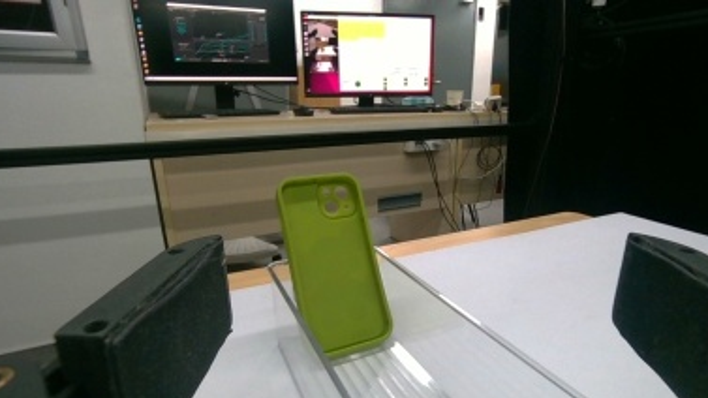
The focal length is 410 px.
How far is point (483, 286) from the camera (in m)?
0.457
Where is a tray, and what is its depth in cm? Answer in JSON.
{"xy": [446, 389], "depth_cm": 29.7}
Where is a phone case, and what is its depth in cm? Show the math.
Location: (338, 286)
Opposite edges: (312, 177), (354, 352)
Size in the image = √((354 − 312)² + (352 − 177)²) = 180 px
Actual size ≈ 15.5 cm
Distance = focal length × actual size / size in the image = 410 × 15.5 / 180 = 35.3 cm
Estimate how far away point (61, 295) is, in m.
1.251
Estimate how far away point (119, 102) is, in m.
1.183
